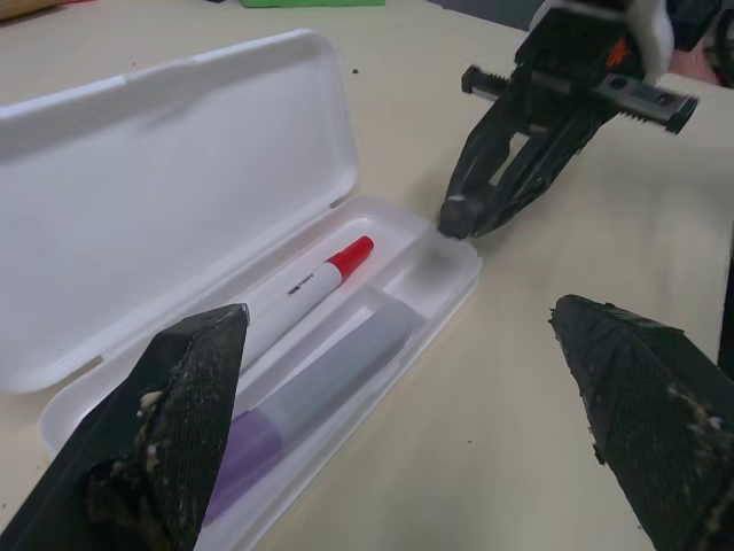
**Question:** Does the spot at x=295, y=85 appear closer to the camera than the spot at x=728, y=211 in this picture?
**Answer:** yes

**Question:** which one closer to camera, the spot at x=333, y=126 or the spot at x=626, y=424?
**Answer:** the spot at x=626, y=424

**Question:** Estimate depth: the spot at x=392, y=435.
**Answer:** about 18.2 centimeters

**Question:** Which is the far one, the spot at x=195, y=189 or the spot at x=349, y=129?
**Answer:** the spot at x=349, y=129

